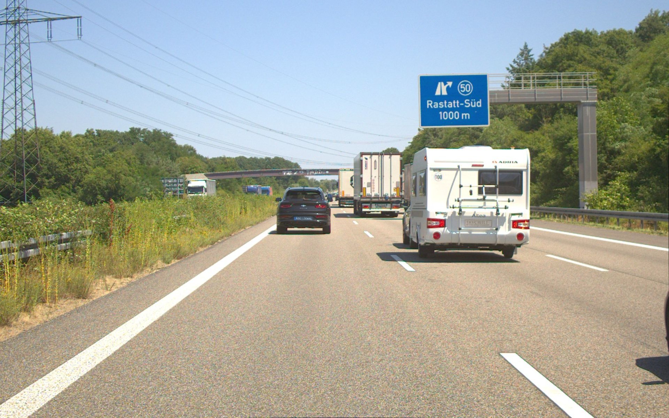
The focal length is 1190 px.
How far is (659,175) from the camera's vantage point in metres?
63.7

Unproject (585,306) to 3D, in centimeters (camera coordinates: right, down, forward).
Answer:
(339, 135, 1600)

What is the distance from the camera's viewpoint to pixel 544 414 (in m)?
8.26

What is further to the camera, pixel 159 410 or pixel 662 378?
pixel 662 378

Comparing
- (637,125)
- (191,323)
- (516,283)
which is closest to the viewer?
(191,323)

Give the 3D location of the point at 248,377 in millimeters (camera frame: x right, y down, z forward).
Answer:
(-678, 1395, 9717)

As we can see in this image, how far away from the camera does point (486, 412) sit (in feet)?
27.2

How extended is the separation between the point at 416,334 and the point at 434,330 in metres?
0.57

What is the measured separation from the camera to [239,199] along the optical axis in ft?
180

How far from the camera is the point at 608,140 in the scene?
71.5 meters

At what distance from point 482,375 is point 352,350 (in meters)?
1.89

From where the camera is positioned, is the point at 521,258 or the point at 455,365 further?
the point at 521,258

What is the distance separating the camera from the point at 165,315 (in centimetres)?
1459

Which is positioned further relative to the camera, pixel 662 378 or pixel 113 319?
pixel 113 319

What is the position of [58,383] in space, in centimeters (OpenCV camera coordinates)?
(-215, 140, 939)

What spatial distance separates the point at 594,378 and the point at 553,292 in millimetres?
8362

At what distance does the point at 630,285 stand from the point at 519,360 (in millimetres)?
9256

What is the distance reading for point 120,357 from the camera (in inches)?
429

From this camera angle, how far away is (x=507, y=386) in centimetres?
930

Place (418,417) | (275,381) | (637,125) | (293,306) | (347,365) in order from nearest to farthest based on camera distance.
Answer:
(418,417), (275,381), (347,365), (293,306), (637,125)

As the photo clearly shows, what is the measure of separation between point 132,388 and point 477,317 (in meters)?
6.19

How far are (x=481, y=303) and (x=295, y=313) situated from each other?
274 cm

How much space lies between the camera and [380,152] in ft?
237
